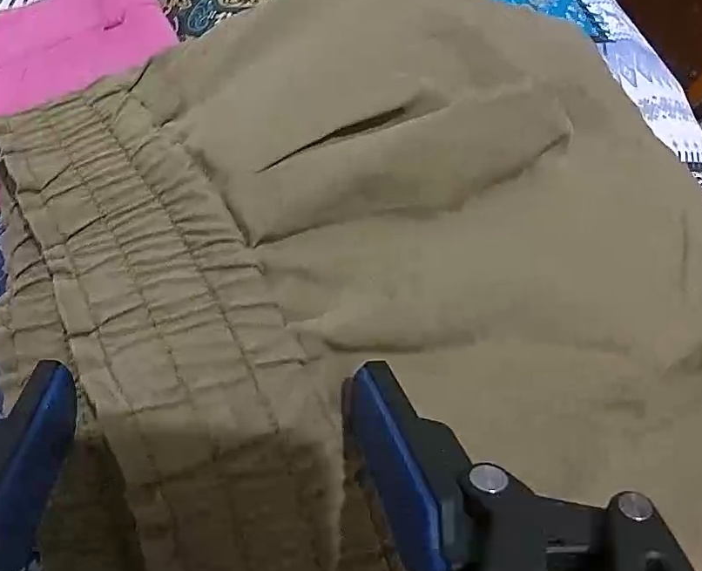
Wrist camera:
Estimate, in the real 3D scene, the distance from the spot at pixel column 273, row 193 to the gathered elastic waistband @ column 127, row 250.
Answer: About 4.0 centimeters
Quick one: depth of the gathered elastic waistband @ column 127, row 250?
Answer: About 12.4 centimeters
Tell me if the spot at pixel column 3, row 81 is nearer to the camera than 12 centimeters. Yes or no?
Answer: No
